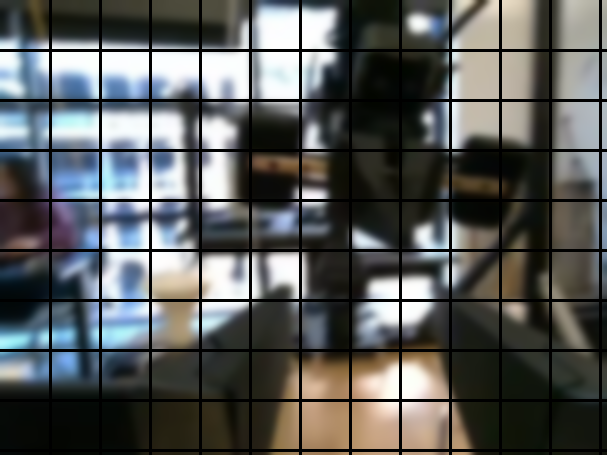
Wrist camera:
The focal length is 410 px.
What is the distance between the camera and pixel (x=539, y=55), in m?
About 0.67m.
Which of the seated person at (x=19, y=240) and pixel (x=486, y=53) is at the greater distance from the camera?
Pixel (x=486, y=53).
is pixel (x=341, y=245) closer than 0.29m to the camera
No.
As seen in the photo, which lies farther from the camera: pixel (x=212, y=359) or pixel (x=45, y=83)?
Pixel (x=45, y=83).
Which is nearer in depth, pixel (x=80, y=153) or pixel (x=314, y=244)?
Pixel (x=314, y=244).
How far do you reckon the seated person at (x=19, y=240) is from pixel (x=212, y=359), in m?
About 2.30m.
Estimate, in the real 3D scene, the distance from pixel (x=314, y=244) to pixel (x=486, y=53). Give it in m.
About 2.72m.
